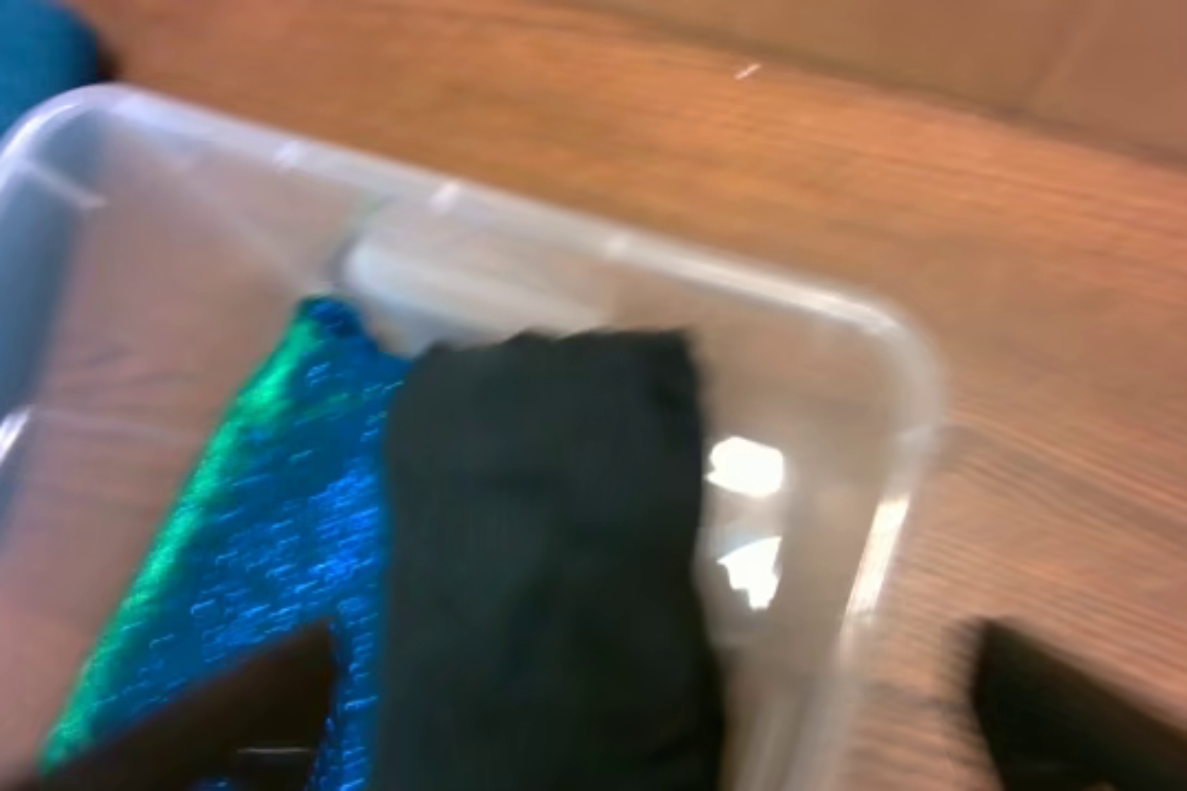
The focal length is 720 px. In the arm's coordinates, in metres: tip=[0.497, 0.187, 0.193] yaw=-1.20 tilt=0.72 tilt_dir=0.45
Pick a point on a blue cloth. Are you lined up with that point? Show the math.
Blue cloth: at (27, 47)
Going straight down, the gripper lands at: (679, 627)
Offset right in the picture ~ -0.322 m
Offset up in the picture ~ 0.265 m
Picture right, in the arm's axes = (cos(yaw), sin(yaw)) = (cos(-1.20), sin(-1.20)) = (0.362, -0.932)
Picture up, in the arm's axes = (-sin(yaw), cos(yaw)) = (0.932, 0.362)
Move = offset right * picture right + offset up * picture up = -0.322 * (0.362, -0.932) + 0.265 * (0.932, 0.362) = (0.130, 0.396) m
New position = tip + move = (0.497, 0.187) + (0.130, 0.396) = (0.627, 0.583) m
Distance to move = sqrt(0.130**2 + 0.396**2) = 0.417 m
Lined up (within 0.02 m)? 0.417 >= 0.02, so no
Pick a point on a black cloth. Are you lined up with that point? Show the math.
Black cloth: at (555, 691)
Going straight down, the gripper lands at: (679, 627)
Offset right in the picture ~ -0.036 m
Offset up in the picture ~ -0.017 m
Picture right, in the arm's axes = (cos(yaw), sin(yaw)) = (cos(-1.20), sin(-1.20)) = (0.362, -0.932)
Picture up, in the arm's axes = (-sin(yaw), cos(yaw)) = (0.932, 0.362)
Move = offset right * picture right + offset up * picture up = -0.036 * (0.362, -0.932) + (-0.017) * (0.932, 0.362) = (-0.029, 0.027) m
New position = tip + move = (0.497, 0.187) + (-0.029, 0.027) = (0.468, 0.214) m
Distance to move = sqrt((-0.029)**2 + 0.027**2) = 0.040 m
Lined up (within 0.02 m)? 0.040 >= 0.02, so no
